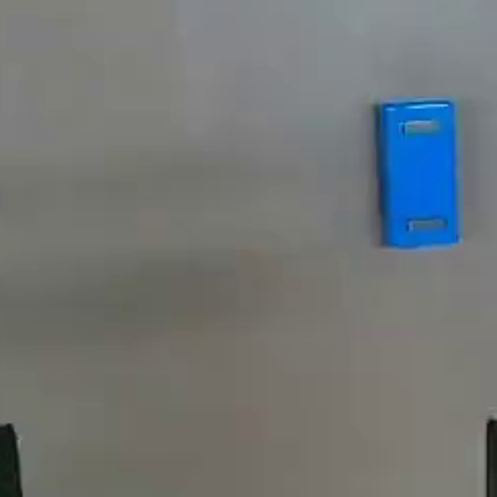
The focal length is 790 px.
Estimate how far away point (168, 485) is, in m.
0.636
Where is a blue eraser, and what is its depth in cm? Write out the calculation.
Position in the image: (416, 129)
Edge pixels: (415, 100), (420, 245)
Apparent span = sqrt((420 - 415)**2 + (245 - 100)**2) = 145 px
Physical span ~ 10.8 cm
Distance = focal length * physical span / apparent span = 790 * 10.8 / 145 = 58.8 cm
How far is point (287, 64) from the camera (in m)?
0.599
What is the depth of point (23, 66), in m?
0.596
